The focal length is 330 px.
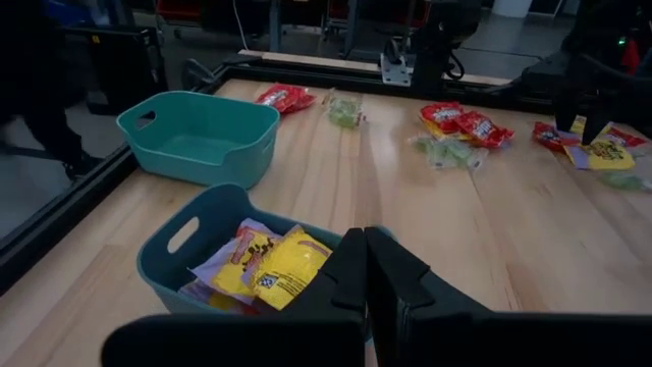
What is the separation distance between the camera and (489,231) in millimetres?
328

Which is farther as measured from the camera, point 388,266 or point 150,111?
point 150,111

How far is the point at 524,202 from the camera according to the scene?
37.1 centimetres

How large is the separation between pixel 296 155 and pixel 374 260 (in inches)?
13.41

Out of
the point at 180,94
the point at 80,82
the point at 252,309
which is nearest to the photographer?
the point at 252,309

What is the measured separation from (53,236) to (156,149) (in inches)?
5.58

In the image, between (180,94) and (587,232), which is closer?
(587,232)

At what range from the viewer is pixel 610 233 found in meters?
0.339

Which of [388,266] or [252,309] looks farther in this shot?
[252,309]

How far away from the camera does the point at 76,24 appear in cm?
200.4

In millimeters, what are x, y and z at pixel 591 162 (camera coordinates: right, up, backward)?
(362, 33, -449)

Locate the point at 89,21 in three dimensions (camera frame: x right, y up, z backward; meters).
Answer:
(-1.591, 1.097, -2.172)

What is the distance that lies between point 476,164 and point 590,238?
5.66 inches

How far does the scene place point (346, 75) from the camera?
2.071 ft

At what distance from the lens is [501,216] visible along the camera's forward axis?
13.72 inches

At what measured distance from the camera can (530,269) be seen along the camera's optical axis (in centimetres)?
29.2

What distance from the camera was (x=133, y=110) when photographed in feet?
1.143

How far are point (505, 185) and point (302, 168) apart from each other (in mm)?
246

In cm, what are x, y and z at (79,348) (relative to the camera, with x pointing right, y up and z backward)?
(-15.9, -10.3, -21.0)

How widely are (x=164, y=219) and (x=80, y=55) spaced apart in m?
2.344

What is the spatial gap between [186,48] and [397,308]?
3505 mm

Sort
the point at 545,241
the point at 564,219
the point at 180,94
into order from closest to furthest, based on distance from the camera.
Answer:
the point at 545,241 < the point at 564,219 < the point at 180,94

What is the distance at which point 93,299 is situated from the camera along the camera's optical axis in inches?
9.34
